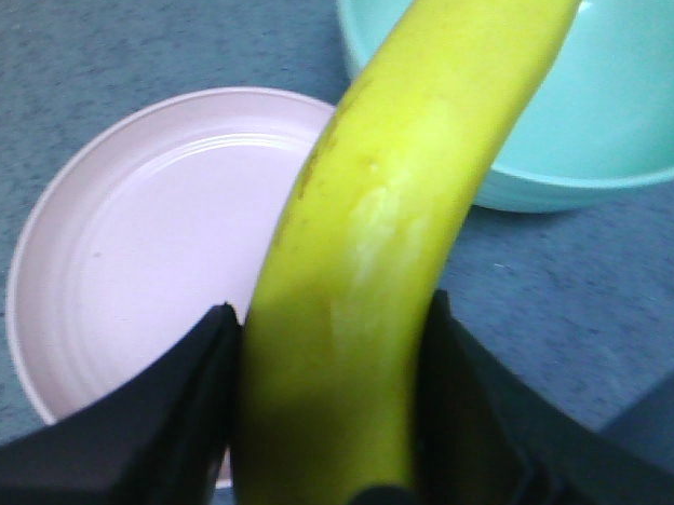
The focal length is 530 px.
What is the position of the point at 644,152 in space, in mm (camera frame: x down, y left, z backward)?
(-49, -149, -256)

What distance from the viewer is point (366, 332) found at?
4.02 inches

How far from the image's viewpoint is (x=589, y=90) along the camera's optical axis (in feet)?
0.989

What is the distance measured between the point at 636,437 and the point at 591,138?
0.154 m

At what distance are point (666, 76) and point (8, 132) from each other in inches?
14.13

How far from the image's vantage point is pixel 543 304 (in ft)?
0.913

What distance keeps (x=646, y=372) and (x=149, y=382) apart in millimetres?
262

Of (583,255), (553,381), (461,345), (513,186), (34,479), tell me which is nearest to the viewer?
(34,479)

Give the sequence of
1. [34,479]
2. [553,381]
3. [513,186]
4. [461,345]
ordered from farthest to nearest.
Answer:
[553,381] → [513,186] → [461,345] → [34,479]

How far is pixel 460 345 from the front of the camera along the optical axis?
100mm

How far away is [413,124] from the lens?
0.352ft

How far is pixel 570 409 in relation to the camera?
0.857ft

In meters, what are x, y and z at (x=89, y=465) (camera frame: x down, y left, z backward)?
(0.026, 0.030, -0.066)

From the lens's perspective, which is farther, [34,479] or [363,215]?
[363,215]

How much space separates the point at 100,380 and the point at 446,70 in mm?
216

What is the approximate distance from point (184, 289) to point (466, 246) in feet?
0.494

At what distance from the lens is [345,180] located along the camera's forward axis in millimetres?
105

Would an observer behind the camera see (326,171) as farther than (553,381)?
No

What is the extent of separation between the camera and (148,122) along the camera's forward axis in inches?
11.09

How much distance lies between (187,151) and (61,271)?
8.8cm

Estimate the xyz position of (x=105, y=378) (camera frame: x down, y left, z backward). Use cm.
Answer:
(5.8, 10.8, -25.2)

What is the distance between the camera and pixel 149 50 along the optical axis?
327 millimetres
